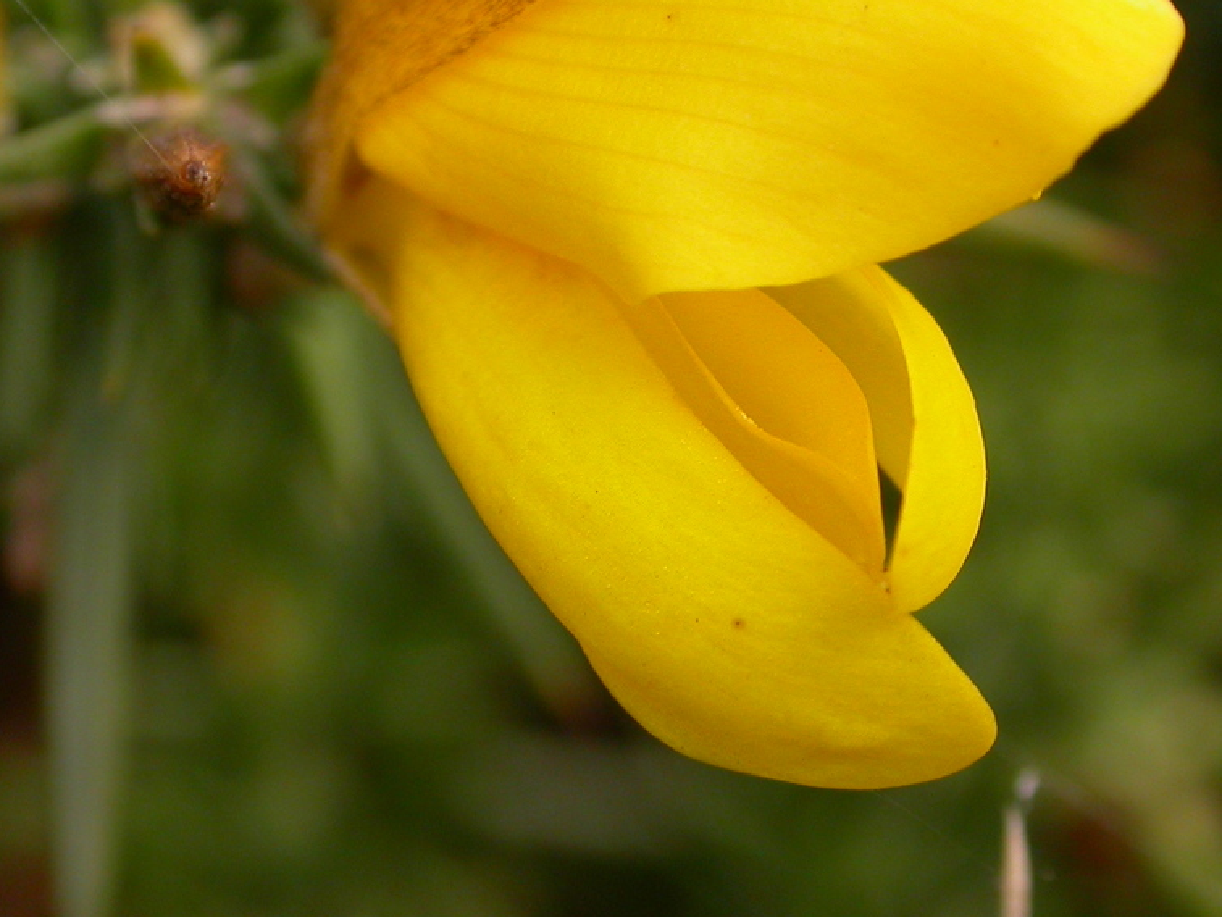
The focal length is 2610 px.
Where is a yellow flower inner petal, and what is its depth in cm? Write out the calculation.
Pixel: (665, 528)
Endpoints: (397, 238), (903, 783)
Span in pixels = sqrt((903 - 397)^2 + (783 - 238)^2) = 744 px
Actual span ≈ 1.3 cm
Distance = focal length * actual span / span in pixels = 2610 * 1.3 / 744 = 4.6 cm
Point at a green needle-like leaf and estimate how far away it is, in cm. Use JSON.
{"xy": [92, 659], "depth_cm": 5.6}
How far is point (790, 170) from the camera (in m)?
0.044
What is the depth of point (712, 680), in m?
0.044
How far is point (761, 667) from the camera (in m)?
0.044
